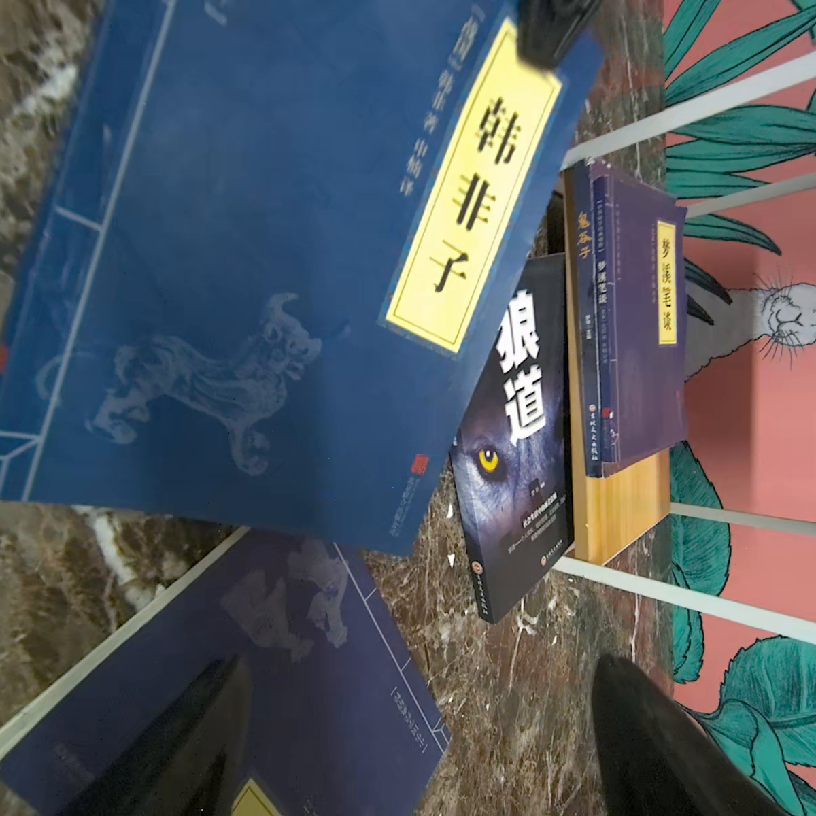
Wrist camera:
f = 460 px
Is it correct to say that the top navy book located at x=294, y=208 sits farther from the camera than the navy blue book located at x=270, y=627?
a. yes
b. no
b. no
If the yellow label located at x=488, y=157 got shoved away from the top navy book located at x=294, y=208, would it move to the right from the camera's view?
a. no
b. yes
b. yes
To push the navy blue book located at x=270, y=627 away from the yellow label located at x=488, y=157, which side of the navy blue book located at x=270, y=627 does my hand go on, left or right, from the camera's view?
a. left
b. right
b. right
